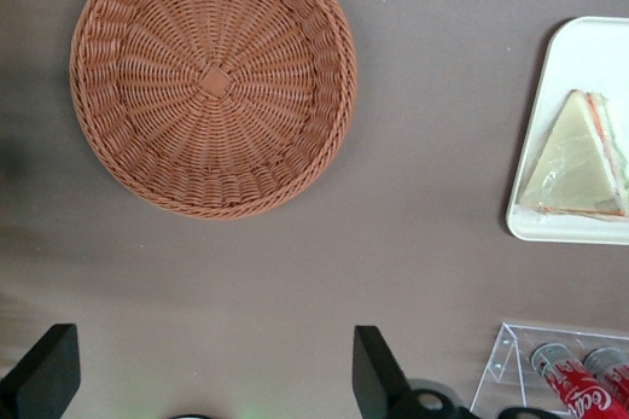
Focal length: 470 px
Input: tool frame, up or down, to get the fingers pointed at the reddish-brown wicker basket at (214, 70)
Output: You'd move up.
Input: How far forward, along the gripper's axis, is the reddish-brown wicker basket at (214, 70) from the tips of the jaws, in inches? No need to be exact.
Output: Looks like 15 inches.
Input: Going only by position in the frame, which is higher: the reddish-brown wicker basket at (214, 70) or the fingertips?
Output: In the frame, the reddish-brown wicker basket at (214, 70) appears higher than the fingertips.
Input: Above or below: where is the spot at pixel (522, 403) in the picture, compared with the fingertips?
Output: In the picture, the spot at pixel (522, 403) is below the fingertips.
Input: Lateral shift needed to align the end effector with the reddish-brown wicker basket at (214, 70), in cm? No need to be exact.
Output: Maybe 3 centimetres left.
